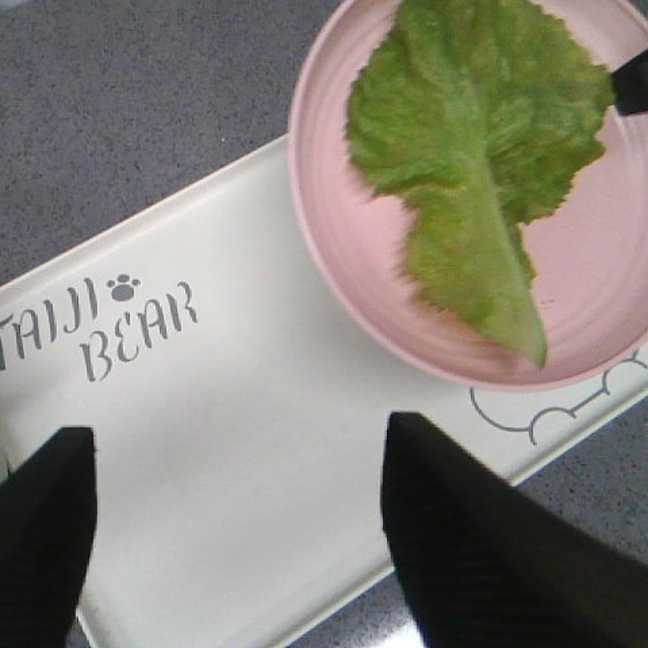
Assuming grippers parked at each side edge of the image and the closer one picks things up, will the left gripper pick up the lettuce leaf?
=> no
If a wipe transition reveals the image starting from the right edge, is the gripper revealed before or after the lettuce leaf?
=> after
Suppose the tray at <190, 336> gets nudged to the right in the picture; would it end up more centred?
=> yes
From the viewpoint of someone looking out from the camera, is the tray at <190, 336> on their right or left?
=> left
